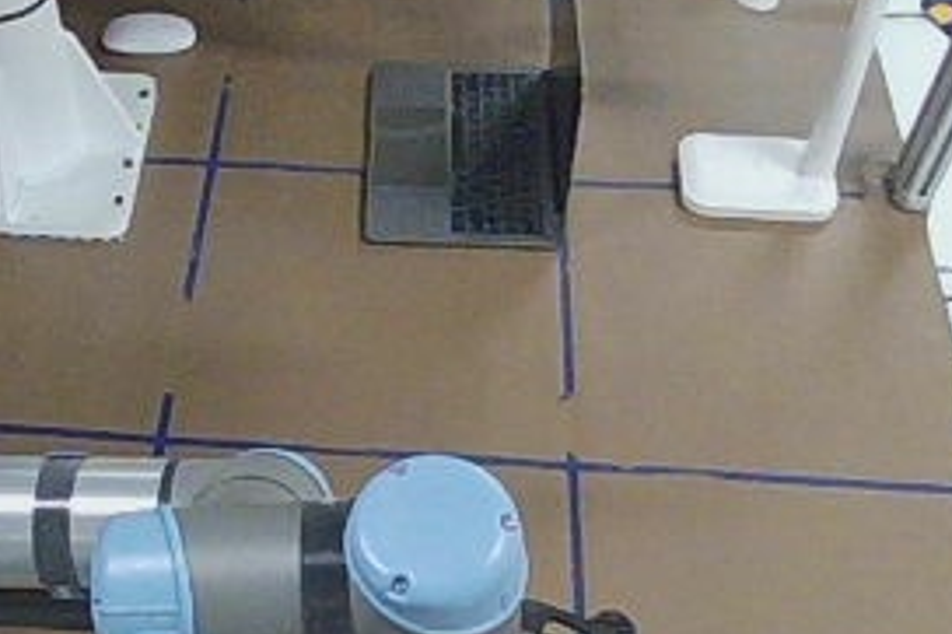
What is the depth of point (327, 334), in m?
1.334
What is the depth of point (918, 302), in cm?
135.6
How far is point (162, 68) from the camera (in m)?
1.570
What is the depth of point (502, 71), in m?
1.567
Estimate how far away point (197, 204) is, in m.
1.446
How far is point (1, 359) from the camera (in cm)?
131.3
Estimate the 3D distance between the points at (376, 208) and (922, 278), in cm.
59.1
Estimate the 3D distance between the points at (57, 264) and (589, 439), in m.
0.595
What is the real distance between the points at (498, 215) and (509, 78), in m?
0.237
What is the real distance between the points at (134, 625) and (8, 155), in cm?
95.7
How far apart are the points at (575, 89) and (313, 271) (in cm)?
41.8
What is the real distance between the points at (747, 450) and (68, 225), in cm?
74.9
